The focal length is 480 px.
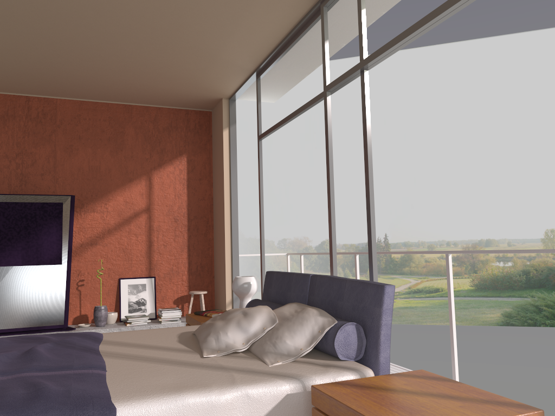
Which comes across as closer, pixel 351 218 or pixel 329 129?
pixel 329 129

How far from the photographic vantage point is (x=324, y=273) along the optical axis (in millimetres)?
22897

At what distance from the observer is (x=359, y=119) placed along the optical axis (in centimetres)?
2296

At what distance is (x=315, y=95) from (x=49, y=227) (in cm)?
1954

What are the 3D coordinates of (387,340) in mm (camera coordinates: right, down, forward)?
(533, 647, 2336)

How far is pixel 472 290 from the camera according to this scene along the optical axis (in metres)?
20.9

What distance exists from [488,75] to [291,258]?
12258 mm

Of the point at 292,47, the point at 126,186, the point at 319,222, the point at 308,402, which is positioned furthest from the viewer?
the point at 319,222

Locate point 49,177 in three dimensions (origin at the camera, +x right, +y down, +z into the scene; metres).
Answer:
(-2.87, -0.38, 6.04)

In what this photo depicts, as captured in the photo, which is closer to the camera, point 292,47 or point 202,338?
point 202,338

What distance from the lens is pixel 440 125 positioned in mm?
21792

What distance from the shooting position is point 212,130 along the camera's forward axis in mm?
6854

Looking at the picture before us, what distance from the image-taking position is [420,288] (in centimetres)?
2152

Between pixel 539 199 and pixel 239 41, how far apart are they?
19426mm

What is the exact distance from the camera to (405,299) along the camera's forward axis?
21.7 meters

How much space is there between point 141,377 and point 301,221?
70.1ft

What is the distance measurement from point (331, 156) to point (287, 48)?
1.49 meters

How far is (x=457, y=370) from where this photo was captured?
140 inches

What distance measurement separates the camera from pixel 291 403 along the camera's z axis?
2031 mm

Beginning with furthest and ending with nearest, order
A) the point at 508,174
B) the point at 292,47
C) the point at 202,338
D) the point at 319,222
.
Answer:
the point at 319,222, the point at 508,174, the point at 292,47, the point at 202,338

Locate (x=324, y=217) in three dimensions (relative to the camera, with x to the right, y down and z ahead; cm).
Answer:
(228, 46, 2310)

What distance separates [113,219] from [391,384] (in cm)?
507
